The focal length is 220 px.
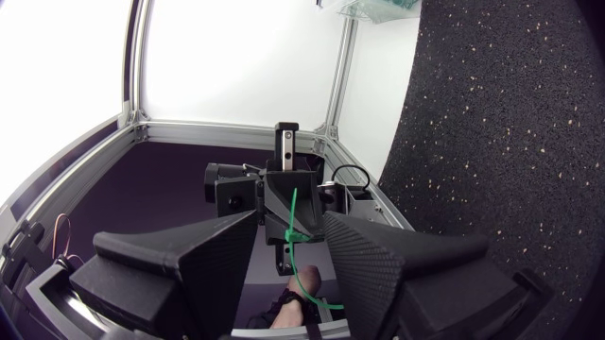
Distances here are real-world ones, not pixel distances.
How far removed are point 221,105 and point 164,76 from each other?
24.8 centimetres

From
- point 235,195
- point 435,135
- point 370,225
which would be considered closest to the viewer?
point 370,225

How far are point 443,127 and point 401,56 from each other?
0.227m

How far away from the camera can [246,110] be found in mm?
749

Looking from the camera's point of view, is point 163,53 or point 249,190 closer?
point 249,190

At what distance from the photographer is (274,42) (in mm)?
659

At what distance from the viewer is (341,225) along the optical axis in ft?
0.323

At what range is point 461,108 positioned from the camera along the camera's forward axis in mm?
259

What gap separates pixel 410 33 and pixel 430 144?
26.7 centimetres

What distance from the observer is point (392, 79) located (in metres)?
0.461

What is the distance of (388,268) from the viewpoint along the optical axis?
53 millimetres

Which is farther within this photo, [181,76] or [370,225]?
[181,76]

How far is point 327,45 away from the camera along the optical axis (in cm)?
68.8

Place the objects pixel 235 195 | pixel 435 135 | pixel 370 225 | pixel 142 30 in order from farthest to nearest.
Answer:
pixel 142 30 → pixel 435 135 → pixel 235 195 → pixel 370 225

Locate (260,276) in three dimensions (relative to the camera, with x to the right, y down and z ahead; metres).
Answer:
(-0.223, 0.785, 1.279)

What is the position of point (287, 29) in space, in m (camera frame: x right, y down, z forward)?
(-0.020, -0.447, 0.644)

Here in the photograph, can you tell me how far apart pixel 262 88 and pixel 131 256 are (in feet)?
2.424

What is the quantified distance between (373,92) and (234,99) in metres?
0.467

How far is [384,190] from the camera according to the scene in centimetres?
46.4

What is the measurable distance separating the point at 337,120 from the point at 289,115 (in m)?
0.180

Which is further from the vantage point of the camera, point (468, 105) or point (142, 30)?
point (142, 30)

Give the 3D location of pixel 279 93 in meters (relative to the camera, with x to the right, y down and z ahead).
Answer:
(-0.051, -0.237, 0.741)

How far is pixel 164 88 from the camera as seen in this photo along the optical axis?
0.652 meters
